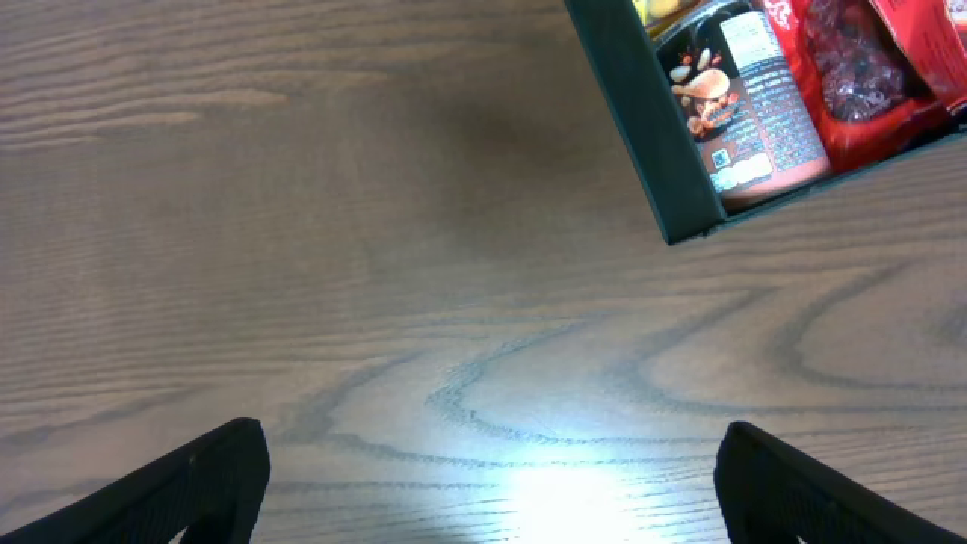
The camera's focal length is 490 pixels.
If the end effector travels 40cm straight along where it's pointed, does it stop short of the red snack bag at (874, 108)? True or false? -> false
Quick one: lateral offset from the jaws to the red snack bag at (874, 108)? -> 20.0cm right
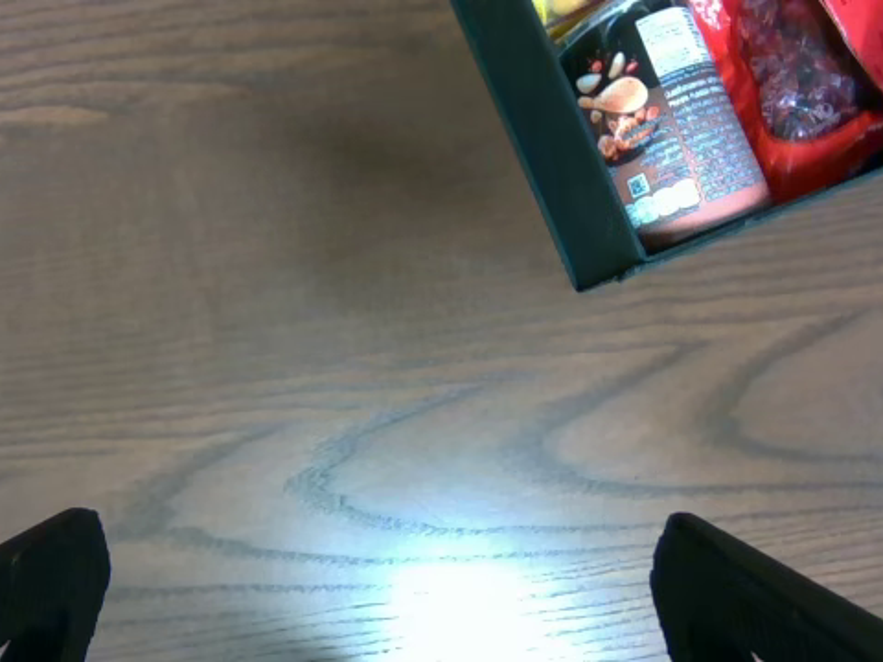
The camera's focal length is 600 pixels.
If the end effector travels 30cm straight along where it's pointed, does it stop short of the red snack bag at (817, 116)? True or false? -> false
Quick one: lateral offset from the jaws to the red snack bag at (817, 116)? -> 19.0cm right
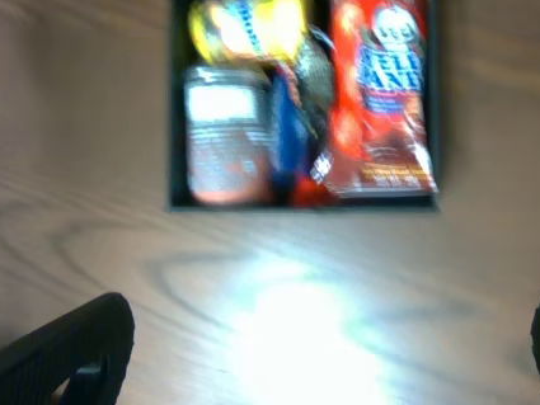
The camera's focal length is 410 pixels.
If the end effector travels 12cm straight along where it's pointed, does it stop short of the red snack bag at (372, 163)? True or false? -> true
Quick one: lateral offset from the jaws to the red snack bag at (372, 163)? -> 2.5cm right
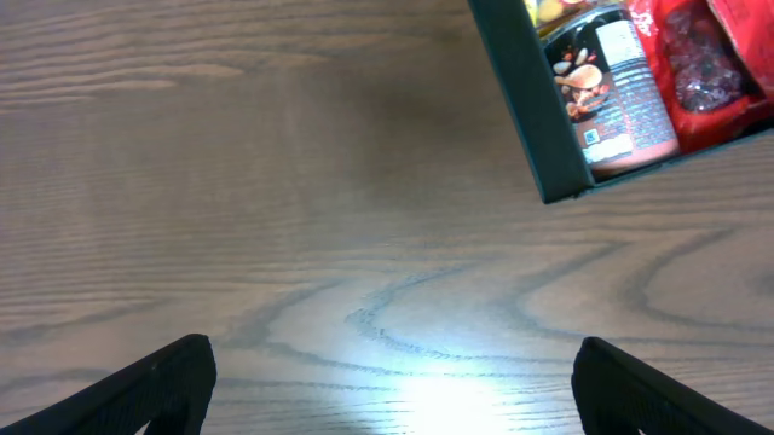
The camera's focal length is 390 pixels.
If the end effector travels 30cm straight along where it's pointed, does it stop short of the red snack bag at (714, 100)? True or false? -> false
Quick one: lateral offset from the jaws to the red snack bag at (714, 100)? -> 20.9cm right
